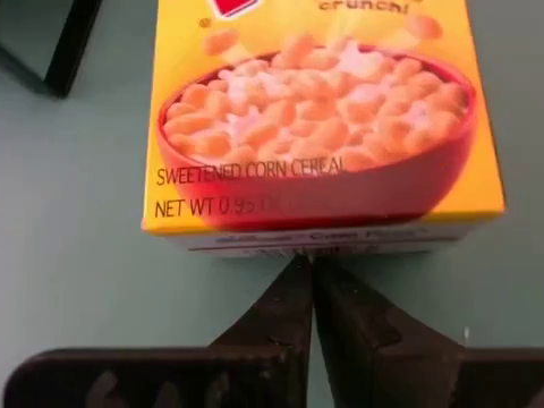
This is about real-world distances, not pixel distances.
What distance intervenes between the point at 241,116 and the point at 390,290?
0.210ft

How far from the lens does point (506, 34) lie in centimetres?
11.6

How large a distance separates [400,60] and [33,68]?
12.9cm

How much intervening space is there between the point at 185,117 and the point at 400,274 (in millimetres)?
72

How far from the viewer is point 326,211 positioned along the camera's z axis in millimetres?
72

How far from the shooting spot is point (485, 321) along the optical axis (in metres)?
0.098

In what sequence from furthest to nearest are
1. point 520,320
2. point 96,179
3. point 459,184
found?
1. point 96,179
2. point 520,320
3. point 459,184

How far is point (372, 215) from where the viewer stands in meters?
0.071

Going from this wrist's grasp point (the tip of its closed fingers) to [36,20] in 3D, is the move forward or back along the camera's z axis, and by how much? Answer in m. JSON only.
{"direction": "forward", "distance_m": 0.032}

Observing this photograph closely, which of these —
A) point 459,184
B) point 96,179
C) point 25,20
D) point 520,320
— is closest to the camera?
point 459,184

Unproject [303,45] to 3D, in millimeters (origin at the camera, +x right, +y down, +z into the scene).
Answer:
(7, -35, 80)

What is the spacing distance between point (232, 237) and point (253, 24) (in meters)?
0.048

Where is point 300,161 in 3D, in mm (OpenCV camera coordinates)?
(6, -9, 75)

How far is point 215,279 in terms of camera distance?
0.351ft

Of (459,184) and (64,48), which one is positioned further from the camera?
(64,48)

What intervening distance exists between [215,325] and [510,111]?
110 millimetres

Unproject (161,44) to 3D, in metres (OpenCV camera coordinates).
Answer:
(-0.026, -0.037, 0.086)

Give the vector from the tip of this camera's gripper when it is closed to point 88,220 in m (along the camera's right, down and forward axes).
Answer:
(-0.070, -0.015, 0.007)

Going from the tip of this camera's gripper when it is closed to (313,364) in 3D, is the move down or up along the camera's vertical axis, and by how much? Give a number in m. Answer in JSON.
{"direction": "down", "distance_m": 0.024}

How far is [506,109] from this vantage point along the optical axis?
11.1 cm

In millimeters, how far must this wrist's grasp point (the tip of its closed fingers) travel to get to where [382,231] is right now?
35

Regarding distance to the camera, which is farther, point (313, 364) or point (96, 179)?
point (96, 179)

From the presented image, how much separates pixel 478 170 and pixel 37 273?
12.3cm

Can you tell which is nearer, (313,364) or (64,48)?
(313,364)

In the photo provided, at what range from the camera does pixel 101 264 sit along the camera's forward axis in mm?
112

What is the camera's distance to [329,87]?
3.05 inches

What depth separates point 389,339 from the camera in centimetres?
5.9
